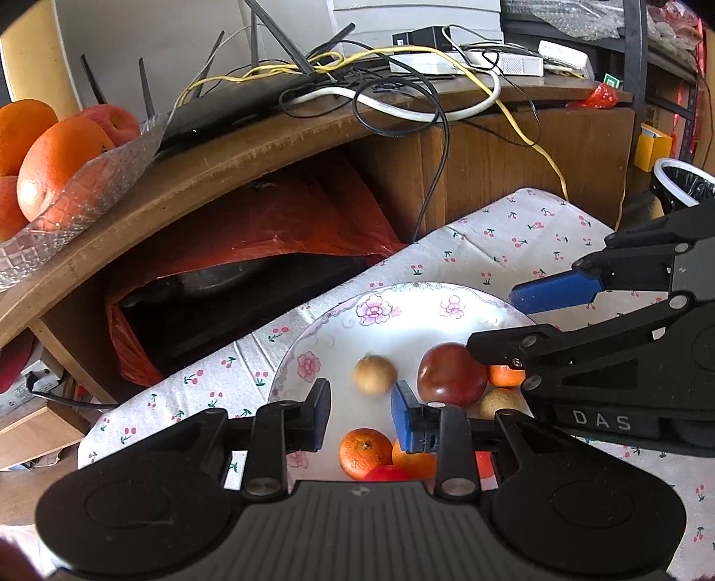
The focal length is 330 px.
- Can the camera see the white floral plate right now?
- yes
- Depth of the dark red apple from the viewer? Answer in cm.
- 17.1 centimeters
